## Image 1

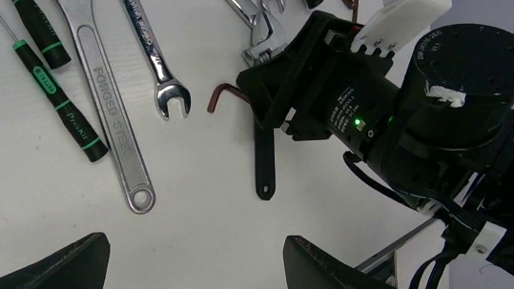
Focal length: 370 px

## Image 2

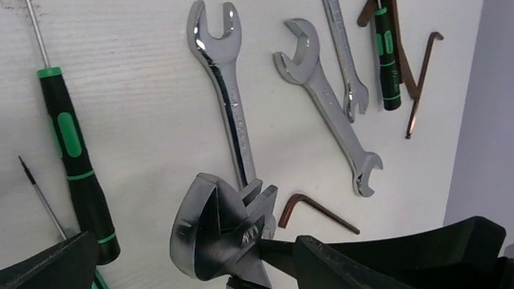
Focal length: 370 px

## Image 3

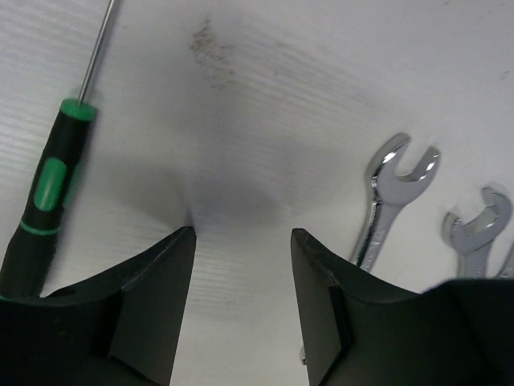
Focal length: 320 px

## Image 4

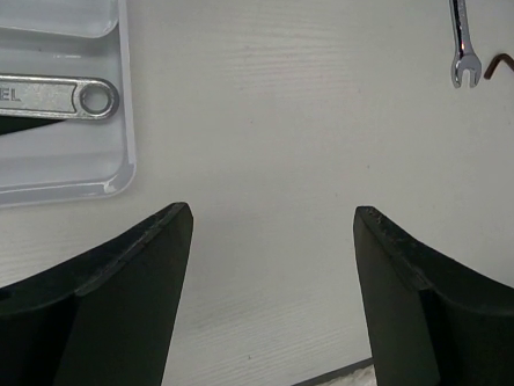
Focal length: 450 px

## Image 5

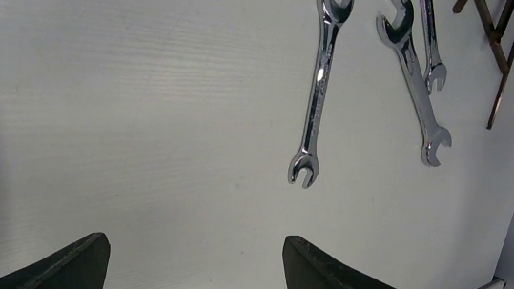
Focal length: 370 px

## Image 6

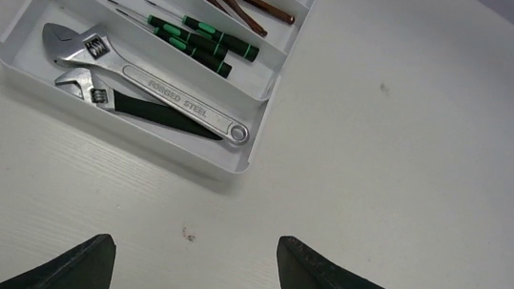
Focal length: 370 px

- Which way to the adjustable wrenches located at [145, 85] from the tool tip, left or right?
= left
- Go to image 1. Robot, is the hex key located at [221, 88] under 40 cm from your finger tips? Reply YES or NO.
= YES
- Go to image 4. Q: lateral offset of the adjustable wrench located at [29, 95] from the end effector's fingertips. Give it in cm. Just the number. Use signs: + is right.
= -15.0
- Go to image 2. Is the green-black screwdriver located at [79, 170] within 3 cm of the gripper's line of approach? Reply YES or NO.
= NO
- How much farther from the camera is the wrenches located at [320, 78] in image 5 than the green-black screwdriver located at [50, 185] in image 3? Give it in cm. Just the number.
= 21.7
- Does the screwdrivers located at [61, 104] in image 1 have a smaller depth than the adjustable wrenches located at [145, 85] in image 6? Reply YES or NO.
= YES
